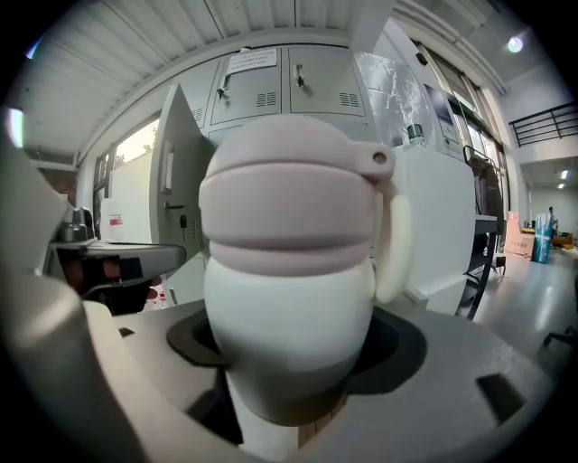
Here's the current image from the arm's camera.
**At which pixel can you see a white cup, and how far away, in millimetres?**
(x=289, y=270), 51 millimetres

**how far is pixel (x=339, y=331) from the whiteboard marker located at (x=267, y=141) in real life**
The camera can't see the whiteboard marker from here.

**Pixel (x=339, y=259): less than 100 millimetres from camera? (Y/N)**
Y

